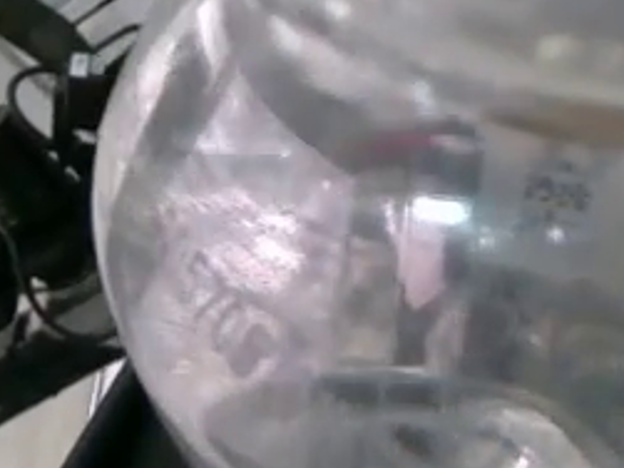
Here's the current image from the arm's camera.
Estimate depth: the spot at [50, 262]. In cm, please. Roughly 51.1 centimeters.
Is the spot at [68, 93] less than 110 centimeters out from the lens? yes
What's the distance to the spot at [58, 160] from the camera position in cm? It's 49.4 centimeters away.
